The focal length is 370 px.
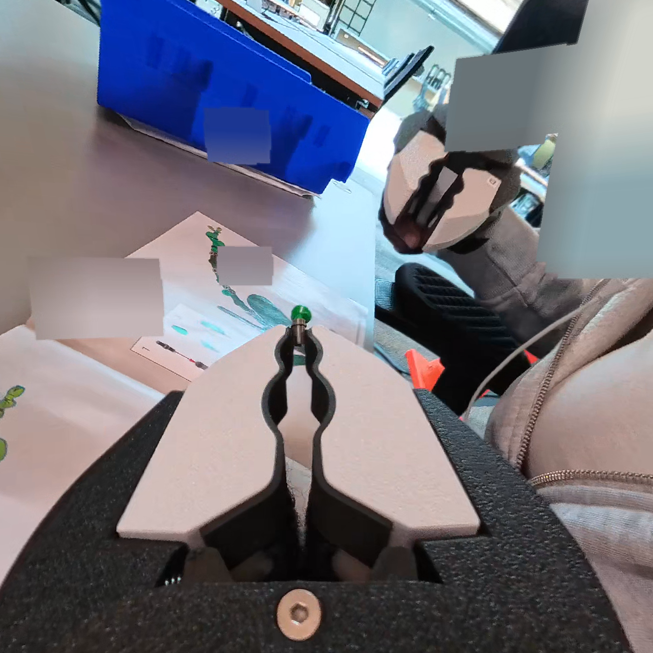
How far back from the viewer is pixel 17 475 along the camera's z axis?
121 millimetres

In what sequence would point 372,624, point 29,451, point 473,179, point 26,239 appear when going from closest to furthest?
point 372,624
point 29,451
point 26,239
point 473,179

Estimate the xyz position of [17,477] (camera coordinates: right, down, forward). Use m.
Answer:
(-0.110, 0.054, 0.121)

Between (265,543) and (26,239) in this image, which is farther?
(26,239)

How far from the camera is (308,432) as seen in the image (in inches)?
8.09

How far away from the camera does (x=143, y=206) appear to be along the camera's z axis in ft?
0.962

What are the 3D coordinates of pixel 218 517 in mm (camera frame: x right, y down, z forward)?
(-19, 34, 62)

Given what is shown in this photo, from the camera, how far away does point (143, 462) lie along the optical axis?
7.2 cm

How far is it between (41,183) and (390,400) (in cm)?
28.7

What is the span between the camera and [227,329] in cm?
23.5

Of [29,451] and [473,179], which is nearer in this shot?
[29,451]

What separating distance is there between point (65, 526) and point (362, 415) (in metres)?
0.062

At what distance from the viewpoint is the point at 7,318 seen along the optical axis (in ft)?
0.536

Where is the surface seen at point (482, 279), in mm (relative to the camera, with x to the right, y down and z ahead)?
(151, -44, 386)

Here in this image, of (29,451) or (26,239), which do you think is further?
(26,239)

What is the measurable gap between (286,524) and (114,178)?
0.965ft

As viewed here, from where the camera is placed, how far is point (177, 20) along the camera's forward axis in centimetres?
33.9

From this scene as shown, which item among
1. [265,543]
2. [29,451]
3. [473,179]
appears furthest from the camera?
[473,179]

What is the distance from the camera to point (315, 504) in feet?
0.254

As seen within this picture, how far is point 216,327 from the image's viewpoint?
0.230 meters

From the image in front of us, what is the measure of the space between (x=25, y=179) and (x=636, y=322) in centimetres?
40.6

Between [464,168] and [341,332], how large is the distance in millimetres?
149

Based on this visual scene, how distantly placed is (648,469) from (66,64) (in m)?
0.617
